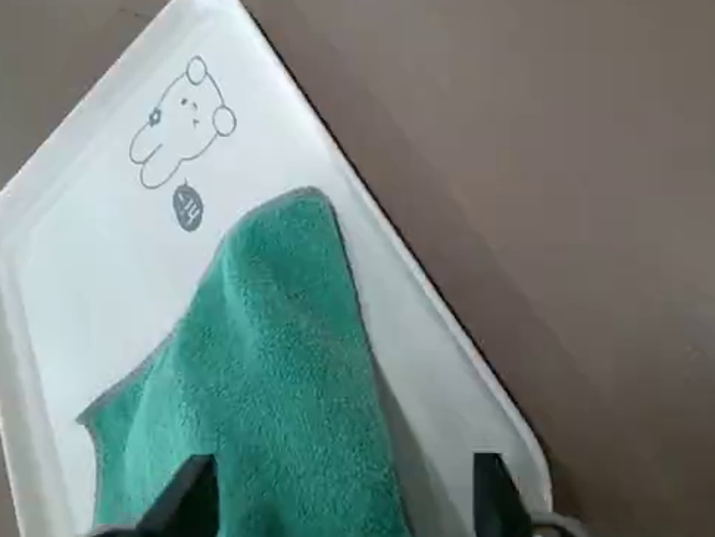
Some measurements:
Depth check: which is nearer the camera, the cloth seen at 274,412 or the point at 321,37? cloth seen at 274,412
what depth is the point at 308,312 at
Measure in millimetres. 197
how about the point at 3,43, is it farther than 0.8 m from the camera nope
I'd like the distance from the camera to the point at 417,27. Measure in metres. 0.230
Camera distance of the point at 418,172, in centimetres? 21.4
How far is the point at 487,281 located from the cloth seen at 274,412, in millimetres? 81
